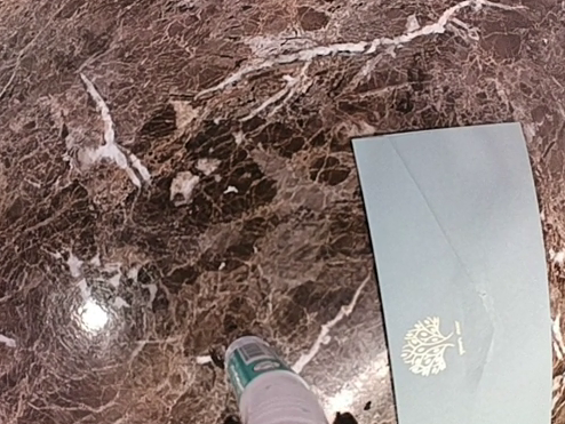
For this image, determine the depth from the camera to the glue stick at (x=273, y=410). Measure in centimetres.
That's 8.6 cm.
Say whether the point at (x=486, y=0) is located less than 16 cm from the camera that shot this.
no
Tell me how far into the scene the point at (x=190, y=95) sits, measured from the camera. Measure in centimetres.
Looks like 18.3 cm.
